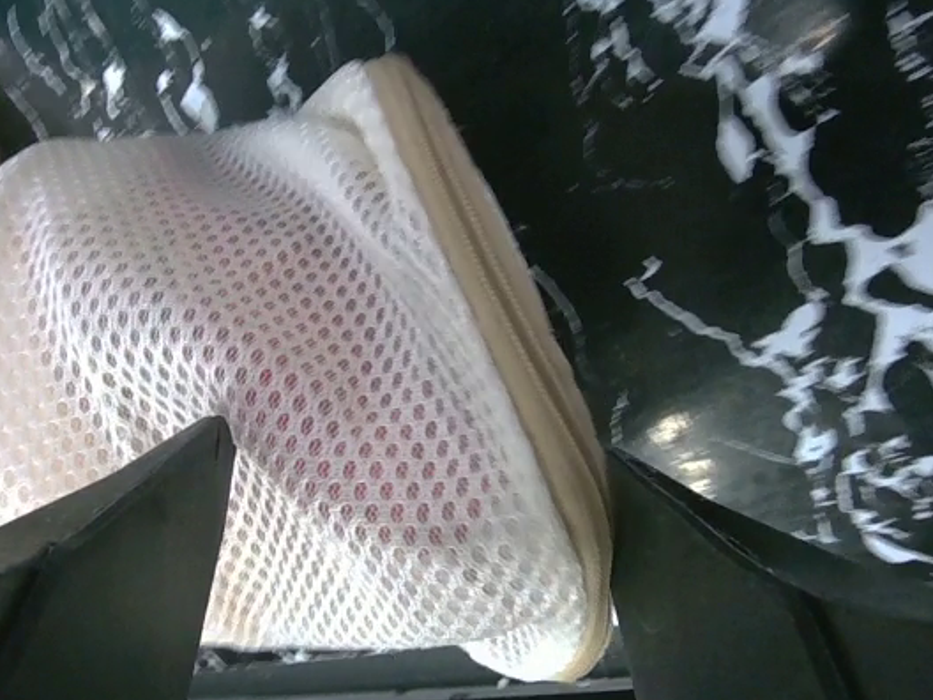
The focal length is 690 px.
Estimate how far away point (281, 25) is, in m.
0.233
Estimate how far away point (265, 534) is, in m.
0.148
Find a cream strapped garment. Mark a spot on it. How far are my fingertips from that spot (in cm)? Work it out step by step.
Where the fingertips would meet: at (405, 460), depth ≈ 14.9 cm
Cream strapped garment: at (306, 278), depth ≈ 15.3 cm
Ahead = object depth - fingertip depth = 15.3 - 14.9 = 0.4 cm
Right of the fingertips ≈ -2.2 cm
Down from the fingertips ≈ -4.0 cm
Straight-line distance = √(ahead² + right² + down²) = √(0.4² + (-2.2)² + (-4.0)²) = 4.6 cm
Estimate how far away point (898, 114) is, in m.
0.160
